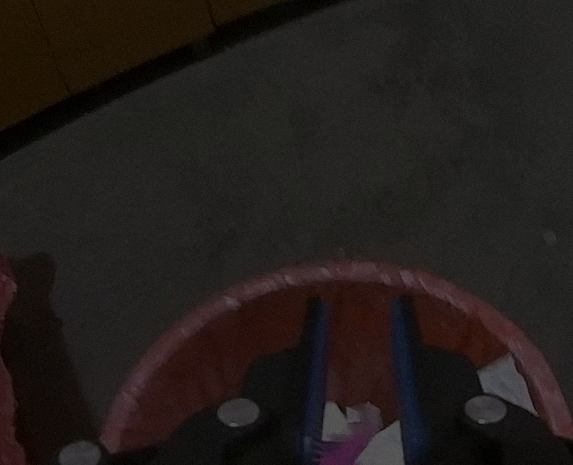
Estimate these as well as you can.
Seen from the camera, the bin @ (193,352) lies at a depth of 342 millimeters.
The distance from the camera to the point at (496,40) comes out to 1034 millimeters.
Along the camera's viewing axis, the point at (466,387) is 86 millimeters out.
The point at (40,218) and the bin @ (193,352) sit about 725 millimeters from each other.
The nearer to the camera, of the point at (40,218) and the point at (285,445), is the point at (285,445).
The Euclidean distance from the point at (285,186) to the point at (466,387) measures 766 millimeters.
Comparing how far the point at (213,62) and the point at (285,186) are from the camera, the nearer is the point at (285,186).
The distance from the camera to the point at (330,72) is 1058 millimeters.
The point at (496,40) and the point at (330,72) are 386 millimeters apart.
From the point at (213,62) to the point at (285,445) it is 1209 millimeters.
